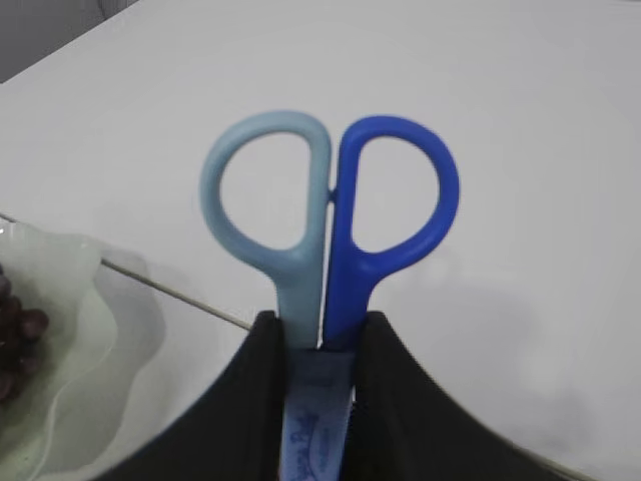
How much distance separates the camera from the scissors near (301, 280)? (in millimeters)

106

